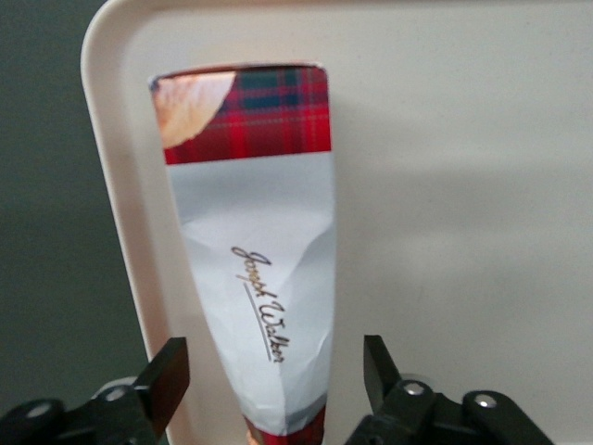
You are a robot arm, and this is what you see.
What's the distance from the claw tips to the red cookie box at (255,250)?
approx. 2.9 in
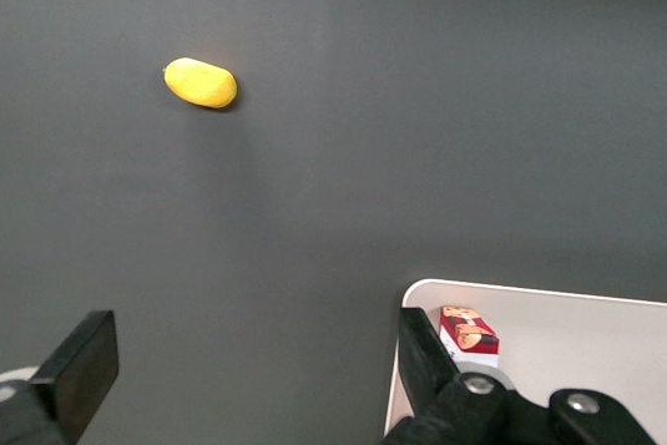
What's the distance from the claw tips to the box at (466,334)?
approx. 17.4 in
